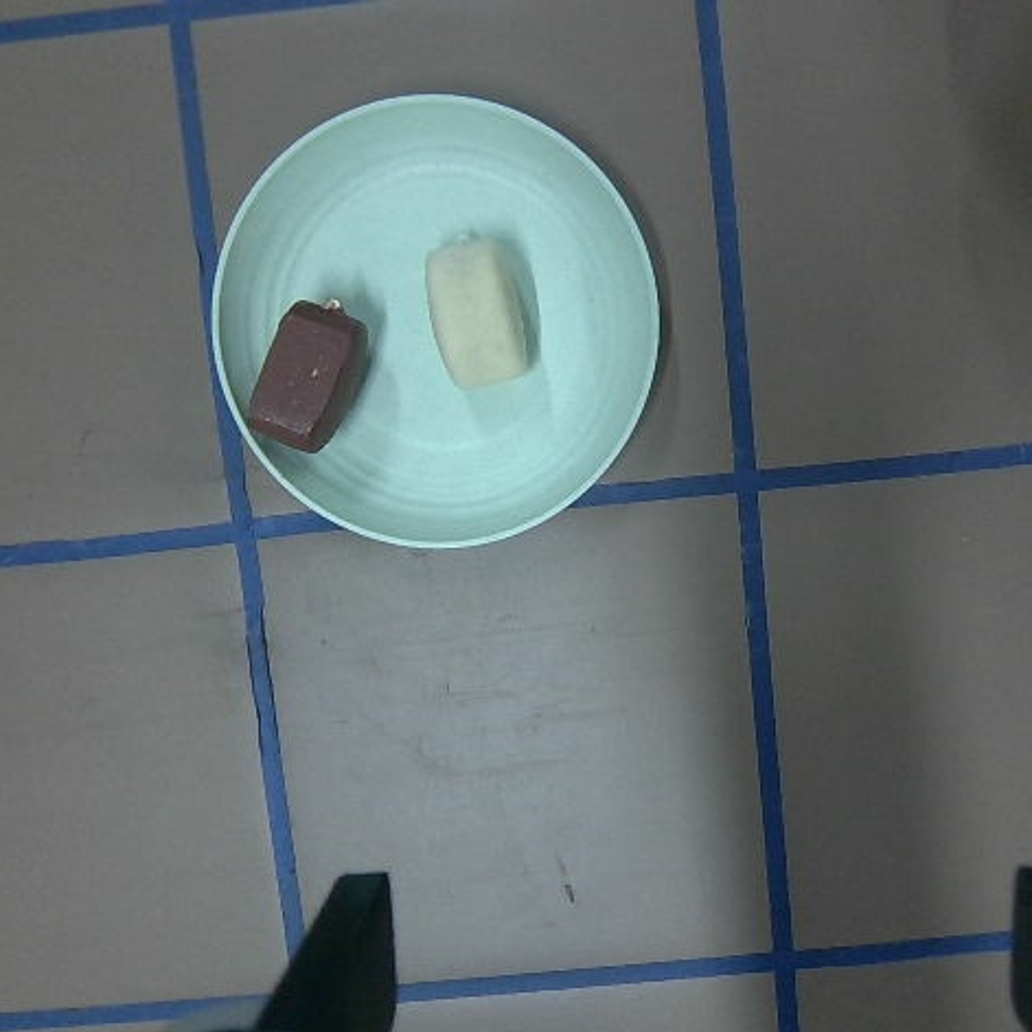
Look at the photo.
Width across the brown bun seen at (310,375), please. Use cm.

4.1 centimeters

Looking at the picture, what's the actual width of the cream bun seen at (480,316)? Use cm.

3.9 centimeters

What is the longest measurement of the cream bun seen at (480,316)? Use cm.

6.7 centimeters

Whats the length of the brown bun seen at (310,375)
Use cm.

6.3 centimeters

